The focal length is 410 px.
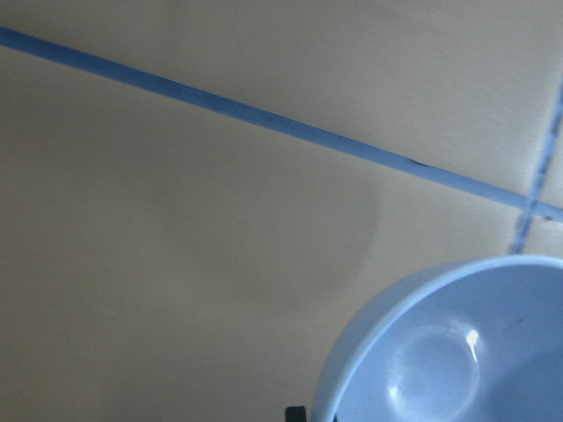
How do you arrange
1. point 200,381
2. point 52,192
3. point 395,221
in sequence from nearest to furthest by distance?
1. point 52,192
2. point 200,381
3. point 395,221

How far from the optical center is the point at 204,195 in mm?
244

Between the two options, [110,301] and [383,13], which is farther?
[383,13]

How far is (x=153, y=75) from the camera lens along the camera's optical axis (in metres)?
0.23

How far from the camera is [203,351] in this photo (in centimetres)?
25.1

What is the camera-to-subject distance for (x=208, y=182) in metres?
0.24

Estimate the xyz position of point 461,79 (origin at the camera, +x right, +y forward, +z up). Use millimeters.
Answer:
(121, 277, 91)

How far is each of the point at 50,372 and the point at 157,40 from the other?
19.9 cm

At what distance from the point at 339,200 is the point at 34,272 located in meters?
0.18

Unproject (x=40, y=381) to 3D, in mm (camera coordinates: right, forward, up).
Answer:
(-137, 232, -95)

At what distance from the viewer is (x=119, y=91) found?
23.0 centimetres

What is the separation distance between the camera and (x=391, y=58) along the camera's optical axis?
0.26m

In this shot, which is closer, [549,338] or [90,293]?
[549,338]

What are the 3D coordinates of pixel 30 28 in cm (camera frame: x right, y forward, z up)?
(-13.4, 21.7, 9.9)

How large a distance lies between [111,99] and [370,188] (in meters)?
0.17

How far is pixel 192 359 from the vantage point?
0.25 metres

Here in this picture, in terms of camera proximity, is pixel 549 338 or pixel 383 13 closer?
pixel 549 338

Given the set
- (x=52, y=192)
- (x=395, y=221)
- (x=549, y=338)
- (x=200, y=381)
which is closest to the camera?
(x=549, y=338)

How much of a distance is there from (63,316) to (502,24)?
338 millimetres

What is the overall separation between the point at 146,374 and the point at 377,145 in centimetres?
20.2

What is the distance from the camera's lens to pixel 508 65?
0.930ft

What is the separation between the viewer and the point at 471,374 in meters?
0.20

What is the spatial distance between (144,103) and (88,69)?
34 mm
